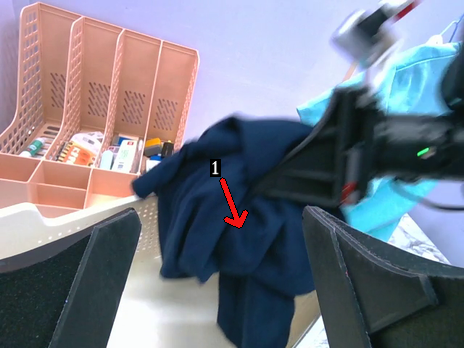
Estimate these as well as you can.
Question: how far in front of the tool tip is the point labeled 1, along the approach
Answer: 0.044 m more.

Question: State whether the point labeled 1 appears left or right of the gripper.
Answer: From what I can see, right.

